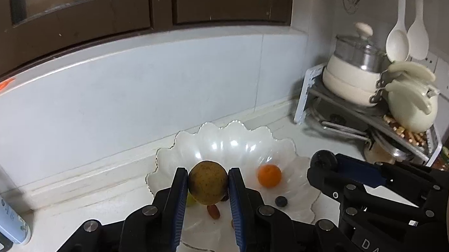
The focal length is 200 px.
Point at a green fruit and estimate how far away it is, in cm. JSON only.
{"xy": [209, 176], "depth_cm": 11.3}
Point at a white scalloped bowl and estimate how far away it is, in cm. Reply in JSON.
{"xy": [234, 146], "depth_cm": 41.3}
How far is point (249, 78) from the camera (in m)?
0.43
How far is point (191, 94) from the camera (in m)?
0.37
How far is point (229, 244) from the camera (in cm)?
25.6
